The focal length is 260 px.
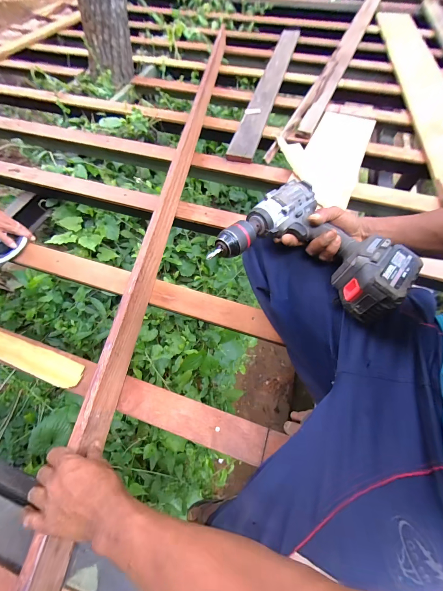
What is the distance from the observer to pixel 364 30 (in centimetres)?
138.6

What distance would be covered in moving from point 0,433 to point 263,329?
0.89 m

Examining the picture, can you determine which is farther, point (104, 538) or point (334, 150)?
point (334, 150)

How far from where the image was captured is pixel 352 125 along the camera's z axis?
1027 millimetres

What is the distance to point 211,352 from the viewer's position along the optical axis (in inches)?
43.46

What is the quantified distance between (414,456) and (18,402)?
3.545 ft

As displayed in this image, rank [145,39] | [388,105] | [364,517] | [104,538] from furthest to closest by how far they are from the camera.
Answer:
[145,39], [388,105], [364,517], [104,538]

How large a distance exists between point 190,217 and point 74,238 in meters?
0.44

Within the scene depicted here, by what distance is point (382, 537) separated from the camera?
30.6cm

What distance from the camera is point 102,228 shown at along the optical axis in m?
0.97

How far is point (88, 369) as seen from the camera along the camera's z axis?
0.53 meters

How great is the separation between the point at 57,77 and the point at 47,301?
1064mm

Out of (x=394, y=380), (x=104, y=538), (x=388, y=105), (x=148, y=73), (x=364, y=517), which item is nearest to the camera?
(x=104, y=538)

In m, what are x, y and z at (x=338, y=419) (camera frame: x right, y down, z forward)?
(0.172, 0.182, 0.377)

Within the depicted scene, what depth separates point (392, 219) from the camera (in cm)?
43.5

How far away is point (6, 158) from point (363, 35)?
198.6cm

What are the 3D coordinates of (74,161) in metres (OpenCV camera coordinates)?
(-0.571, -0.522, 0.999)

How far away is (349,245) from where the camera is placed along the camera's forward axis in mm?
406

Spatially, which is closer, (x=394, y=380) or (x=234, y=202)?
(x=394, y=380)

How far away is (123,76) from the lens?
120.6 centimetres

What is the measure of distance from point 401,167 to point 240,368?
131.1 centimetres

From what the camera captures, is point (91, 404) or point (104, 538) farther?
point (91, 404)

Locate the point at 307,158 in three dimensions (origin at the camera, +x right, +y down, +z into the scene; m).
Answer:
(0.375, -0.599, 1.123)
